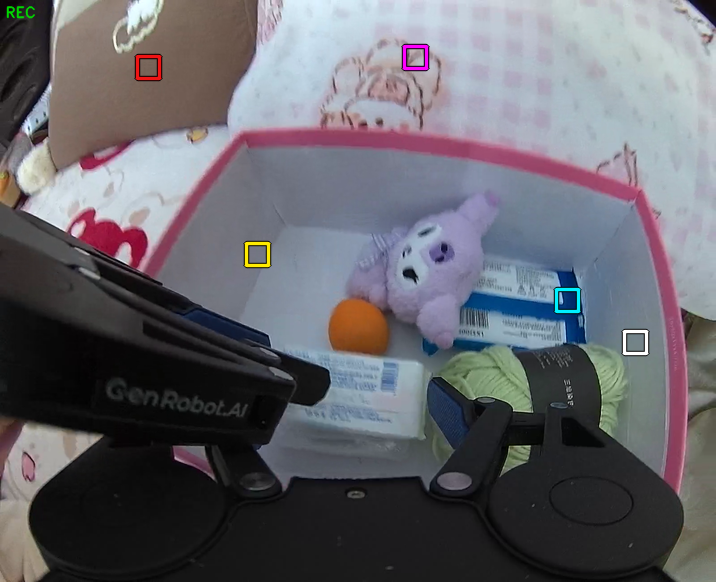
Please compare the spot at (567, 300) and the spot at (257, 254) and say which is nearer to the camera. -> spot at (567, 300)
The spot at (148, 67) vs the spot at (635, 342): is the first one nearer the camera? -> no
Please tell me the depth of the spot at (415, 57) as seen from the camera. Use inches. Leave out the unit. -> 7.5
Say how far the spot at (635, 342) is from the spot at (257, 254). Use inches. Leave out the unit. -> 10.0
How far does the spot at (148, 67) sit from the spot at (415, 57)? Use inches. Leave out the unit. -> 14.2
